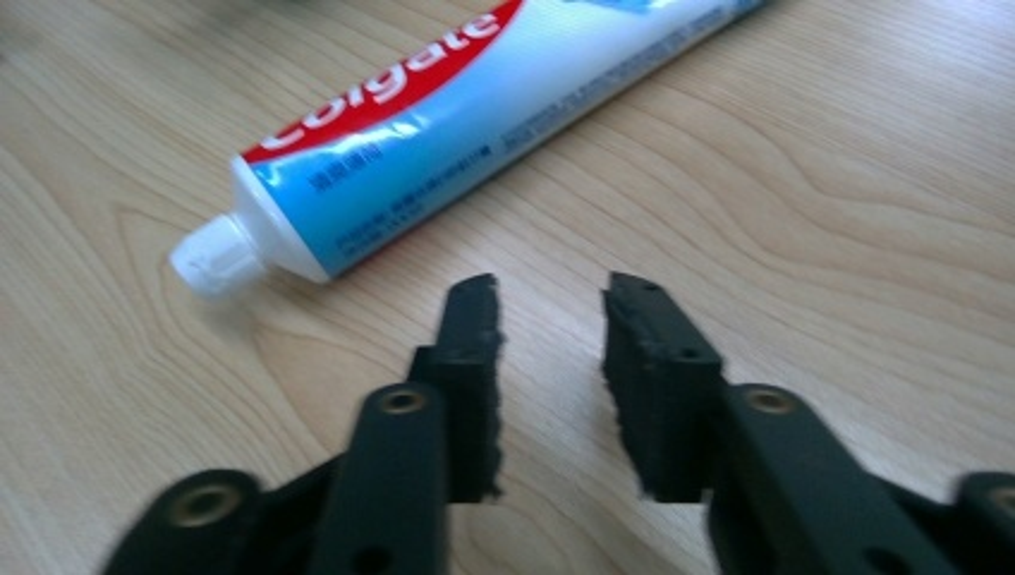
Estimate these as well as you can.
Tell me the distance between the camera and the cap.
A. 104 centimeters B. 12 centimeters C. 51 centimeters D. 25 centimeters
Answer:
B
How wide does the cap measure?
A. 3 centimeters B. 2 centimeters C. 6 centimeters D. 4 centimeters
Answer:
B
